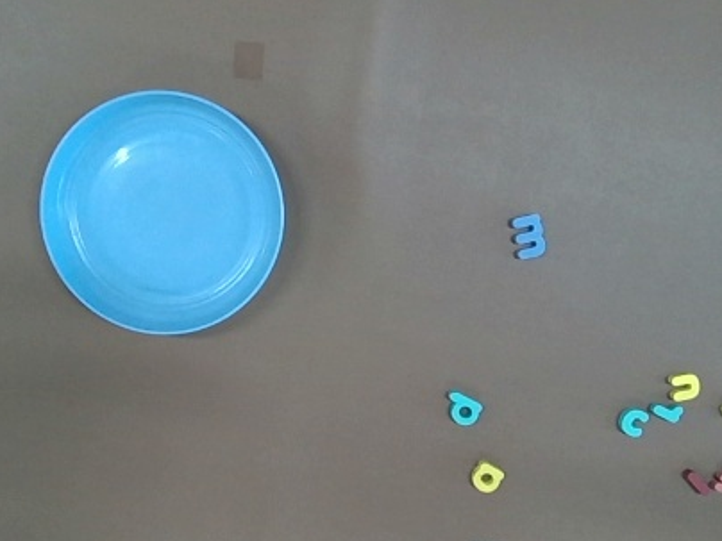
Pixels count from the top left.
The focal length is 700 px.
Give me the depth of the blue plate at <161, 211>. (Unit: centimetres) ~57.4 centimeters.
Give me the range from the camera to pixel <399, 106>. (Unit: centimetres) ~58.5 centimeters.
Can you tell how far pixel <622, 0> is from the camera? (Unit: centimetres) ~59.0 centimeters.
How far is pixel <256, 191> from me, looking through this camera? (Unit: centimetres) ~57.6 centimeters.
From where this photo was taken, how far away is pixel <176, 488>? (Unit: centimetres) ~60.8 centimeters.
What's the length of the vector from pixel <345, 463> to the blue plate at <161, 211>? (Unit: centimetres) ~27.4 centimeters.
